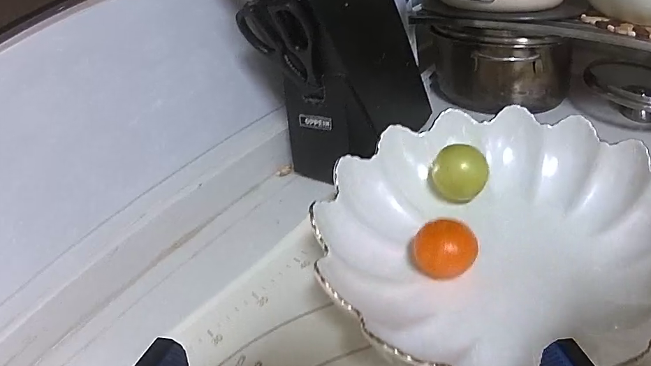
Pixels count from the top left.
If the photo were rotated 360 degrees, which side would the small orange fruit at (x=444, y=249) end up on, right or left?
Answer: Right.
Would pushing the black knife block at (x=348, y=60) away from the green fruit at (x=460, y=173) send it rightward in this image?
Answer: No.
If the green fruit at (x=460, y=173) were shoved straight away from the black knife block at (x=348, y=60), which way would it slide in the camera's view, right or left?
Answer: Right.
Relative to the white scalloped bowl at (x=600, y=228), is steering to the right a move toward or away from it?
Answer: Toward.
